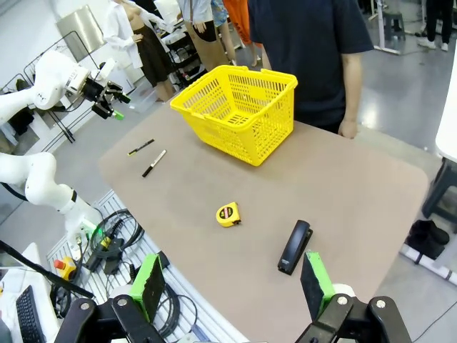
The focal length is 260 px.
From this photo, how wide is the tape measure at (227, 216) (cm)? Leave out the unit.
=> 5.9
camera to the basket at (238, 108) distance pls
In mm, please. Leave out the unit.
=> 966
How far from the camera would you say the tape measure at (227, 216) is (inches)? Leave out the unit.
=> 26.0
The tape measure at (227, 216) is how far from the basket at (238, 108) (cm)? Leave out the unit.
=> 47.4
